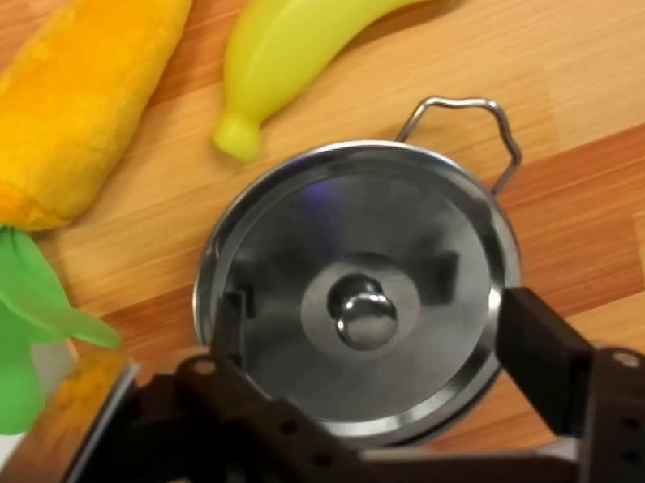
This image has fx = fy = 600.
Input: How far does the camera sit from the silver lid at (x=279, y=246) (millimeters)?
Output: About 173 mm.
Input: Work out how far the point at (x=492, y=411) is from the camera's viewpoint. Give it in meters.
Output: About 0.230 m.
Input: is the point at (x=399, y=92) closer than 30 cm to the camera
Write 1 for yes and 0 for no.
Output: 1
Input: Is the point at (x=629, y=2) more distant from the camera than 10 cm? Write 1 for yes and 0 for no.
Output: 1
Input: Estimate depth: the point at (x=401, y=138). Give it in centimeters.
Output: About 19.7 cm.
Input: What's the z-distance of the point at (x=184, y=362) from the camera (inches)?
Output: About 4.6 in.
